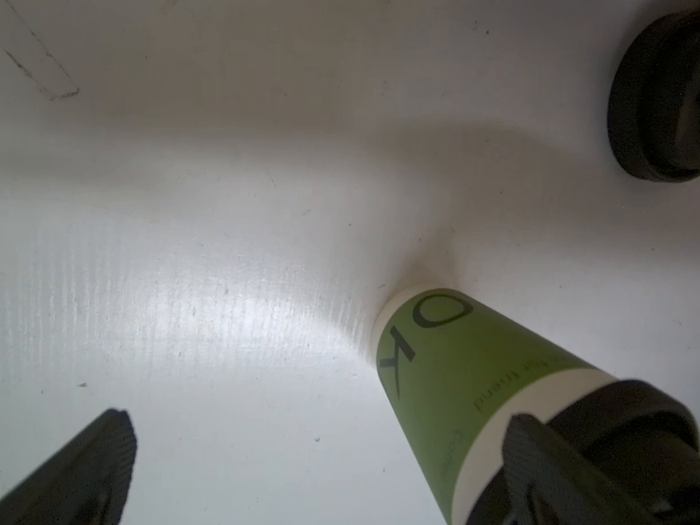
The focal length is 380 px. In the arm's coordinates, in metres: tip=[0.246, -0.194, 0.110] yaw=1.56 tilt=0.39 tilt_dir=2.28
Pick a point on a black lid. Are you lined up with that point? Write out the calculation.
Black lid: at (692, 80)
Where the gripper would land: (255, 285)
Gap right in the picture: about 0.221 m
Gap up in the picture: about 0.094 m
Picture right, in the arm's axes = (cos(yaw), sin(yaw)) = (cos(1.56), sin(1.56)) = (0.011, 1.000)
Picture up, in the arm's axes = (-sin(yaw), cos(yaw)) = (-1.000, 0.011)
Move = gap right * picture right + gap up * picture up = 0.221 * (0.011, 1.000) + 0.094 * (-1.000, 0.011) = (-0.092, 0.222) m
Target = tip + move = (0.246, -0.194) + (-0.092, 0.222) = (0.154, 0.028) m
Length of the move = sqrt((-0.092)^2 + 0.222^2) = 0.240 m
Lined up (within 0.02 m)? 0.240 >= 0.02, so no
